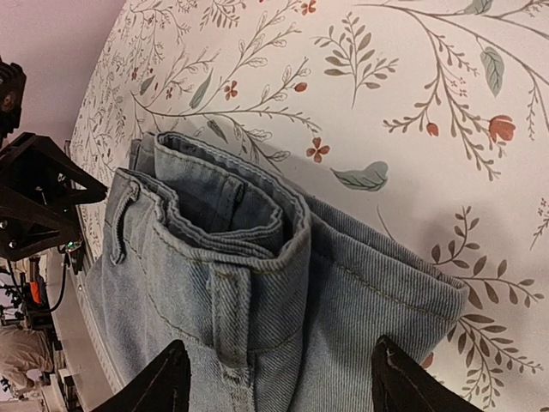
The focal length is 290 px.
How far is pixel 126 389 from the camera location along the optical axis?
6.0cm

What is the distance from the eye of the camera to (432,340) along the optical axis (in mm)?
90

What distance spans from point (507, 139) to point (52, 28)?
64.6 cm

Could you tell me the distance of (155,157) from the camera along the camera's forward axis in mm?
180

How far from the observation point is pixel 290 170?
0.154 metres

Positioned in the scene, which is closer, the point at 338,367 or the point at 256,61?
the point at 338,367

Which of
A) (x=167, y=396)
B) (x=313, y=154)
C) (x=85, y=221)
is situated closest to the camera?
(x=167, y=396)

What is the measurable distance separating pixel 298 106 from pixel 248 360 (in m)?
0.126

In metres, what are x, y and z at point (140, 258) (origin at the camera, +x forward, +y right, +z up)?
(0.159, -0.081, -0.032)

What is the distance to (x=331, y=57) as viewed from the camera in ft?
0.460

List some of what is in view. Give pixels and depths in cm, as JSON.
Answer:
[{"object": "jeans", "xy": [258, 284], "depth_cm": 9.7}]

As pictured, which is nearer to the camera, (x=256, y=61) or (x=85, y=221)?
(x=256, y=61)

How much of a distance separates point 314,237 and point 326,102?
0.069 m

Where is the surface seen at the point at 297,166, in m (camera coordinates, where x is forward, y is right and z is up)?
(0.151, 0.011, 0.020)

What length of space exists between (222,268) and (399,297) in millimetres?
63

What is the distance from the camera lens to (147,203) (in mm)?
157

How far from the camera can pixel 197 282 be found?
10.2 centimetres

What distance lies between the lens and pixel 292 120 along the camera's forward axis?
15.5 centimetres
